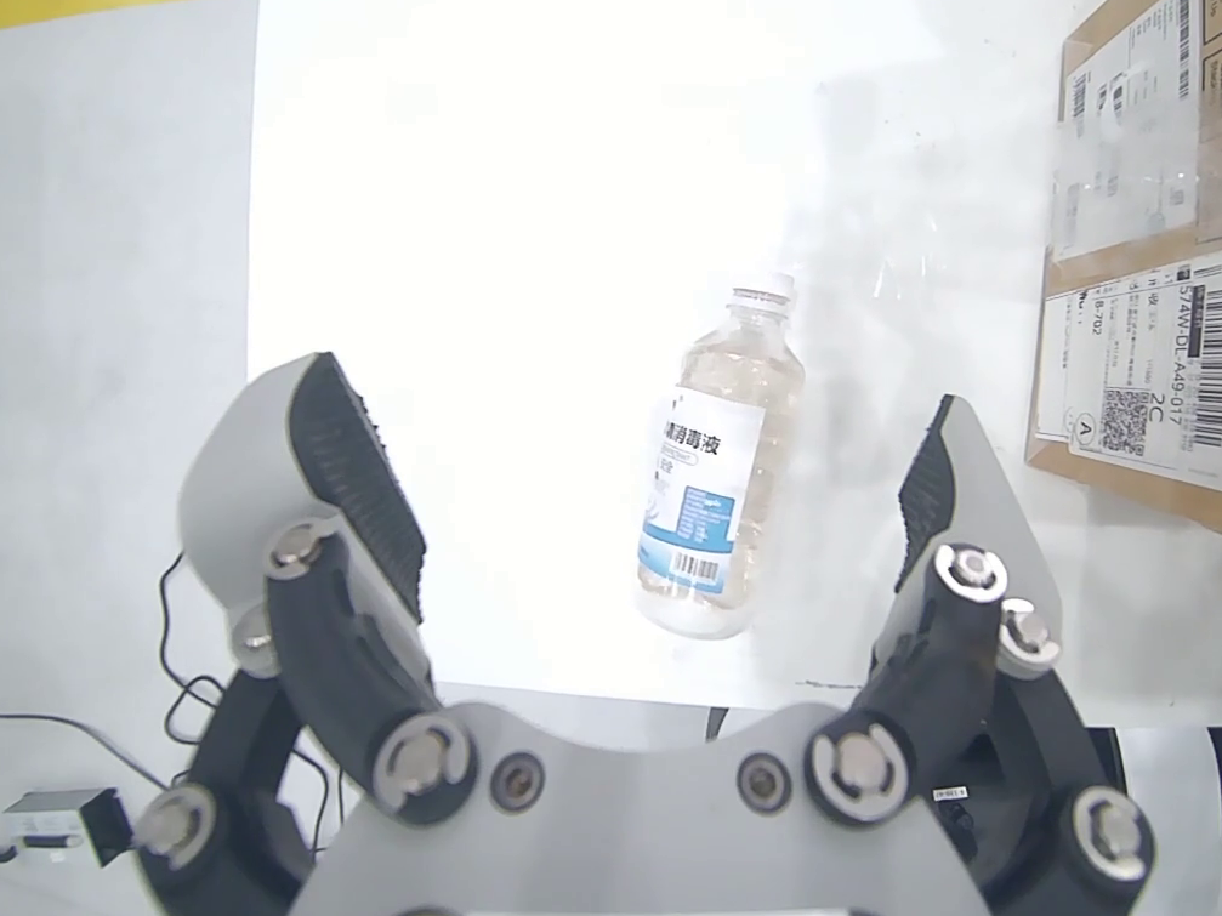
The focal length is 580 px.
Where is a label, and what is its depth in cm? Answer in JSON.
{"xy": [703, 467], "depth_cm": 26.8}
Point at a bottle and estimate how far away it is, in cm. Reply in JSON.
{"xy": [731, 422], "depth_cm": 26.7}
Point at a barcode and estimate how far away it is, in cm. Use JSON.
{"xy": [1210, 405], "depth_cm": 19.0}
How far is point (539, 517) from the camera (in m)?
0.348
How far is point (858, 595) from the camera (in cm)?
33.0
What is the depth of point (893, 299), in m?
0.325
